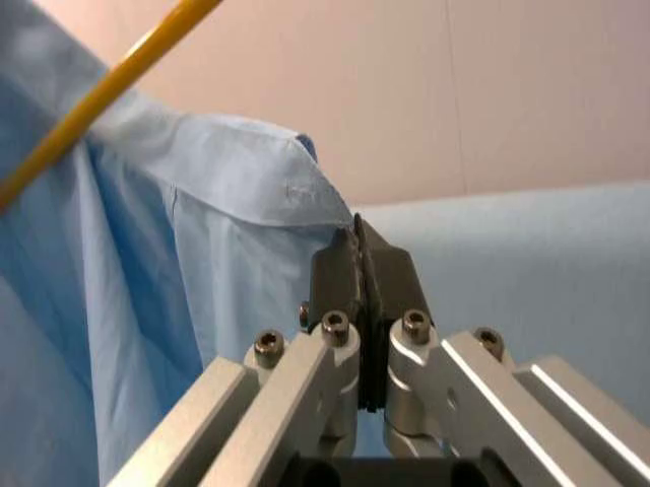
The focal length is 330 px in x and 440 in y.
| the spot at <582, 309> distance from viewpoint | 38.4 centimetres |
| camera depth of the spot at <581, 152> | 44.5 centimetres |
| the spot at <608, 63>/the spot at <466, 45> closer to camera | the spot at <608, 63> |
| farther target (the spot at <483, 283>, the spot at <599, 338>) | the spot at <483, 283> |
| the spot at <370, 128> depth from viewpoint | 61.6 centimetres |
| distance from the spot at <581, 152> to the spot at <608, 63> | 8.4 centimetres |
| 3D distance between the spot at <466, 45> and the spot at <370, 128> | 18.8 centimetres |
